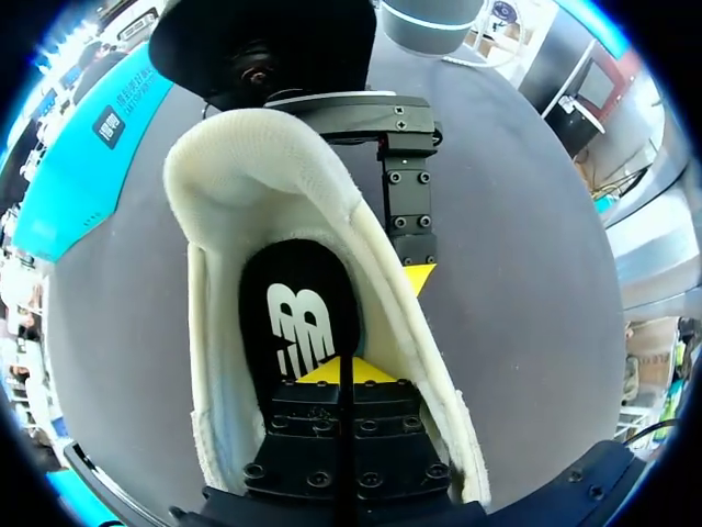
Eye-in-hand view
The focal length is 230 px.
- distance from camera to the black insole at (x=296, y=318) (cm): 10.3
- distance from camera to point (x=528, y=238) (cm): 16.2
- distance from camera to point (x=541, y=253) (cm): 15.8
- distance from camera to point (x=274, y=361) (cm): 10.2
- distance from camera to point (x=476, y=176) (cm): 17.6
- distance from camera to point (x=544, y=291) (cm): 15.0
